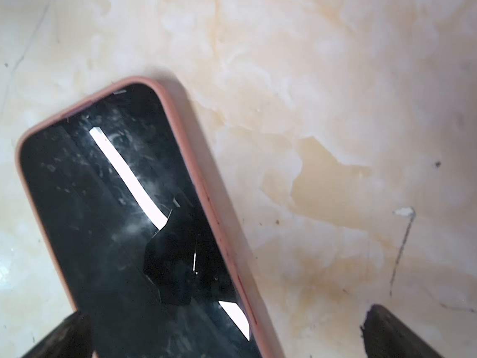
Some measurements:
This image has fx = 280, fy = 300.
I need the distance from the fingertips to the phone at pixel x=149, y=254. 4.3 centimetres
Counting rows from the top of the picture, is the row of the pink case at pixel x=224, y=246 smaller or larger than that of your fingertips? smaller
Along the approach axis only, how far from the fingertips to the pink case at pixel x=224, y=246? 2.7 centimetres
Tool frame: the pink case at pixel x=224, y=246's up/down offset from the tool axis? up: 0.7 centimetres
